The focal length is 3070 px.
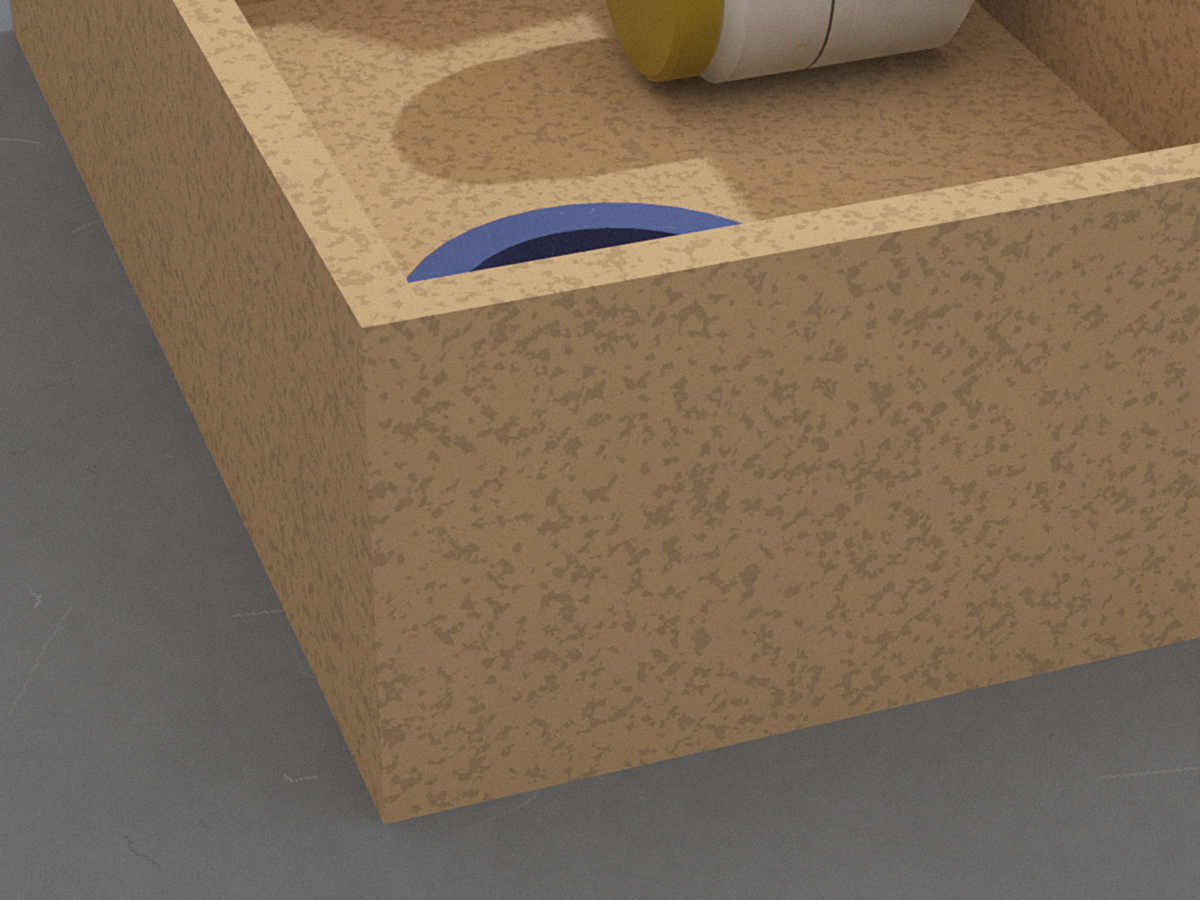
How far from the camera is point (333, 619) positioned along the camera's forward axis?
0.65m

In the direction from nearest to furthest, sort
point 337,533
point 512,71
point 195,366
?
point 337,533 < point 195,366 < point 512,71

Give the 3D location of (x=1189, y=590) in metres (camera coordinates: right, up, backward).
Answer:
(0.131, -0.031, -0.682)

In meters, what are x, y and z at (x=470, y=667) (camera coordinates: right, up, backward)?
(-0.026, -0.044, -0.621)

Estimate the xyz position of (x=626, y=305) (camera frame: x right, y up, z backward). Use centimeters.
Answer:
(0.5, 2.8, -58.8)

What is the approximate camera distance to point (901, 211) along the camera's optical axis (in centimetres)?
60.8

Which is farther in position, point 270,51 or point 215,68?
point 270,51

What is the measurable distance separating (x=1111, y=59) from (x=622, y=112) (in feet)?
0.47

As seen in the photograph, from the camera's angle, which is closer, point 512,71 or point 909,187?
point 909,187

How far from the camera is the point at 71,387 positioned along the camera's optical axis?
2.547ft

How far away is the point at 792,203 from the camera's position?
852mm

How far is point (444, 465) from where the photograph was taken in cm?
59.3

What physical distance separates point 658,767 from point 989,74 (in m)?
0.34

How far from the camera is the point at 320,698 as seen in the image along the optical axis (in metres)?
0.67

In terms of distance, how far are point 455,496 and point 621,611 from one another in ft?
0.17

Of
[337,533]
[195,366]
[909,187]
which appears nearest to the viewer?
[337,533]

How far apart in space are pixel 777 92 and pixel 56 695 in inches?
13.14

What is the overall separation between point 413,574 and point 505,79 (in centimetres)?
33.9

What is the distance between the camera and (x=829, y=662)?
0.66 metres

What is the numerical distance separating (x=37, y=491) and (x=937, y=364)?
23.5 centimetres

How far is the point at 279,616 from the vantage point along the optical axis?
0.70m

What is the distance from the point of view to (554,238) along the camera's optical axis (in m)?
0.73

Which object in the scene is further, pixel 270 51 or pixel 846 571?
pixel 270 51
